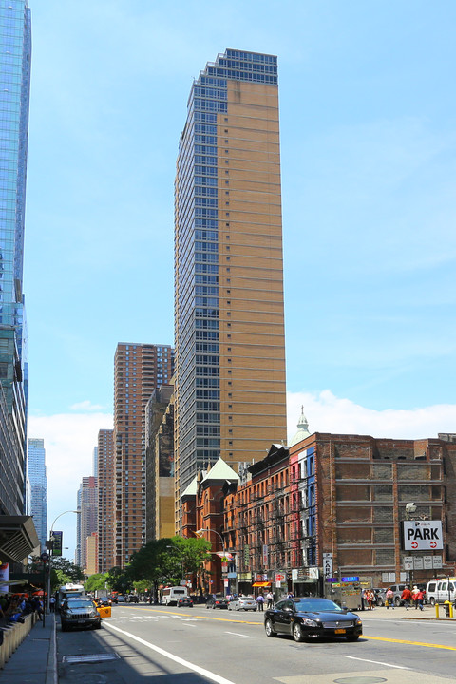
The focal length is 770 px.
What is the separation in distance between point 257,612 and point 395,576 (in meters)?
18.3

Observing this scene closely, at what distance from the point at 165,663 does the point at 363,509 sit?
58287 millimetres

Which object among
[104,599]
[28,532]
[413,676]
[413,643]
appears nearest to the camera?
[413,676]

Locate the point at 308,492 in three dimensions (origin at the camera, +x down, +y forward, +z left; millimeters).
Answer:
(15358, 78688, -8188)

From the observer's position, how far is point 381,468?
254 feet

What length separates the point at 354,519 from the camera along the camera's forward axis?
75500mm

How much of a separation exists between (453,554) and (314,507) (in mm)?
14804

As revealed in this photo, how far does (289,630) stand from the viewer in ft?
81.7

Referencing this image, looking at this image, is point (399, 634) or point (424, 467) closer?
point (399, 634)

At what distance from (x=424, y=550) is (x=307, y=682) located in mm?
63973

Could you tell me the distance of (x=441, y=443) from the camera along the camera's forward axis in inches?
3140

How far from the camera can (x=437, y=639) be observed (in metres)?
23.7

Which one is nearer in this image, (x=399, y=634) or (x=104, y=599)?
(x=399, y=634)

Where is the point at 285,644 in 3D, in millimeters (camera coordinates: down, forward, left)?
(9198, 23453, -1747)

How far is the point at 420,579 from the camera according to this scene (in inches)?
2945

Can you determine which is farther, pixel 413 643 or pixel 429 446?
pixel 429 446

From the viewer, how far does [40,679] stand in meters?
17.4

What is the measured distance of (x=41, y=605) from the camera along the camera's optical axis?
64688mm

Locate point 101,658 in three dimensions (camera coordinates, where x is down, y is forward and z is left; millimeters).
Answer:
(9478, 23078, 3794)

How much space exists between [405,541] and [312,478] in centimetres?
1084

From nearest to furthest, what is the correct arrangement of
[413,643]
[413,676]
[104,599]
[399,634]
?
[413,676] < [413,643] < [399,634] < [104,599]

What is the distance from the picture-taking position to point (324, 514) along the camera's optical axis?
7494 cm

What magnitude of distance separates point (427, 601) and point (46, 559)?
87.6 ft
